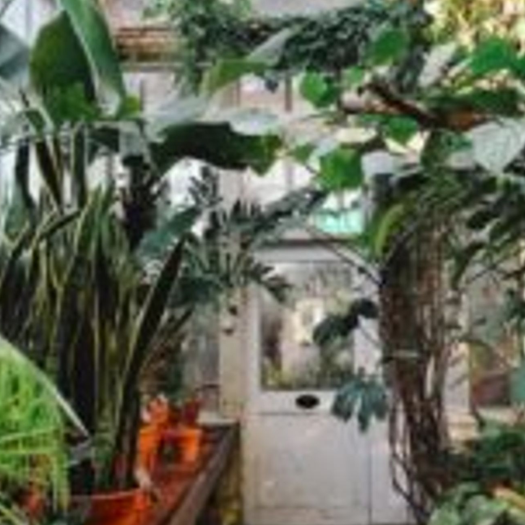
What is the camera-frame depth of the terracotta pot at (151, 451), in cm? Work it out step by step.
Edge pixels: (154, 422), (146, 471)
Physical span parallel to the image plane ≈ 18.6 cm
Span in pixels = sqrt((154 - 146)^2 + (471 - 422)^2) = 50 px
Focal length ≈ 970 px
Distance from the camera = focal length * physical span / span in pixels = 970 * 18.6 / 50 = 360.8 cm
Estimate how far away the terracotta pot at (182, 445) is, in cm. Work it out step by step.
Edge pixels: (182, 424), (183, 465)
Physical span parallel to the image plane ≈ 20.4 cm
Span in pixels = sqrt((183 - 182)^2 + (465 - 424)^2) = 41 px
Distance from the camera = focal length * physical span / span in pixels = 970 * 20.4 / 41 = 482.6 cm
